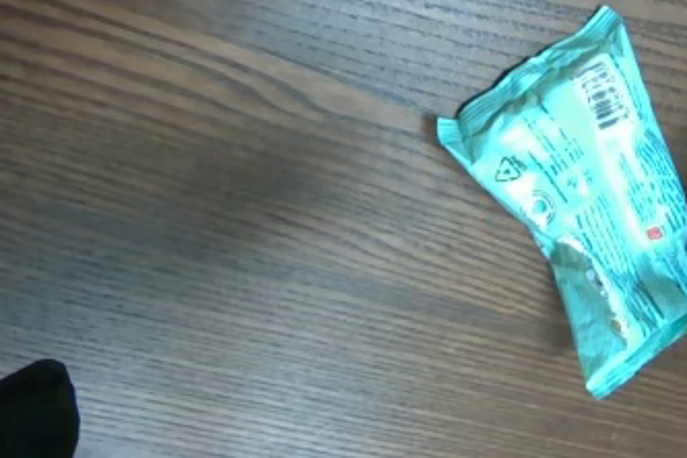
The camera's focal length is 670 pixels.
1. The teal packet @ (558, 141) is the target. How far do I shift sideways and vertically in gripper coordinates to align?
right: 0.055 m and down: 0.034 m
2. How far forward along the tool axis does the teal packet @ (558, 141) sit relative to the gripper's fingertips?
roughly 0.164 m
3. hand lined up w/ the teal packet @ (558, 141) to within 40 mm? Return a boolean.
false
